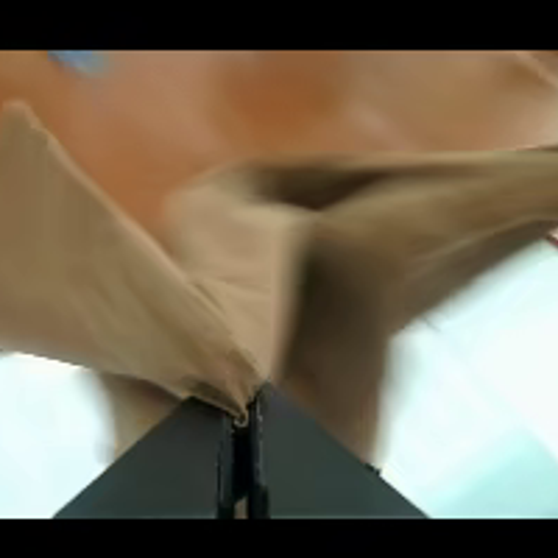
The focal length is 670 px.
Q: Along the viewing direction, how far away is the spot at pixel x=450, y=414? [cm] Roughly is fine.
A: about 91 cm
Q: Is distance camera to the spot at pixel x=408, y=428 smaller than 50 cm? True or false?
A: false
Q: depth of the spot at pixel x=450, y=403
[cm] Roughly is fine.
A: about 92 cm
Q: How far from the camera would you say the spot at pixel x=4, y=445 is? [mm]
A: about 672 mm
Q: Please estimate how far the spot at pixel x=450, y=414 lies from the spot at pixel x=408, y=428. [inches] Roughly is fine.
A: about 3 in
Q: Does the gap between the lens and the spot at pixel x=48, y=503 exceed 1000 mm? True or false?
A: false
